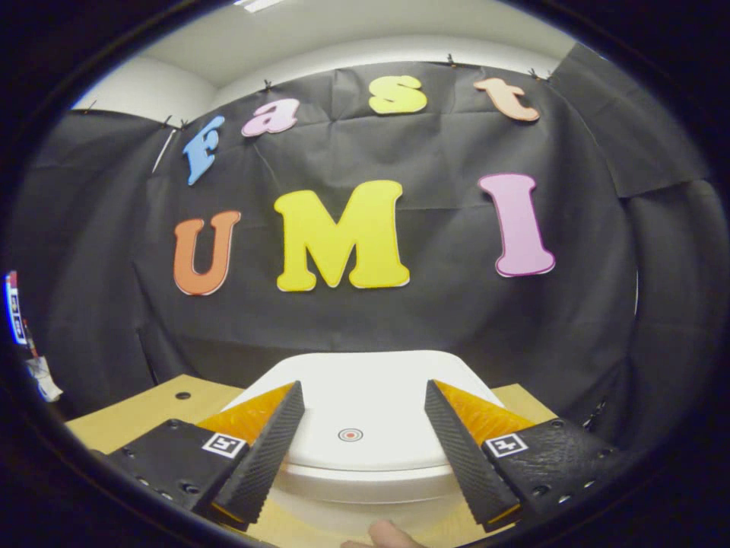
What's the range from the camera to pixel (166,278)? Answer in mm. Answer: Roughly 694 mm.
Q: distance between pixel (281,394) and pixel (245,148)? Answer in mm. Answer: I get 891 mm.
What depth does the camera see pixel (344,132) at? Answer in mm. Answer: 635 mm or so.
